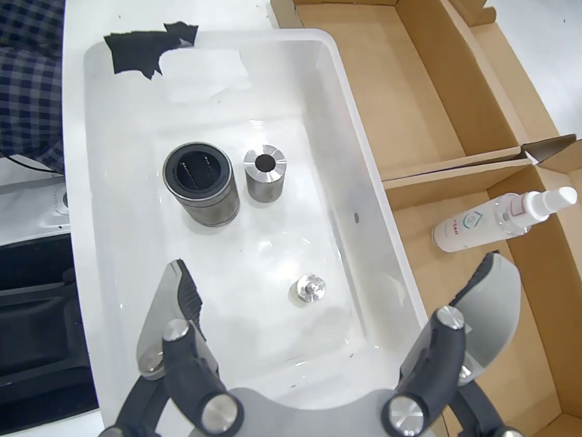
If the small white bottle at (506, 216) were dragged vertically to the bottom of the photo, would the bottom-right quarter contain it? -> yes
Suppose a straight sweep across the picture passes the small white bottle at (506, 216) and then the metal cylinder at (197, 172). Does it end on the right or left side? -> left
A person stands opposite the camera, facing it. Is 'reach left from the metal cylinder at (197, 172)' the right advice for getting the white cap at (539, 205)? -> yes
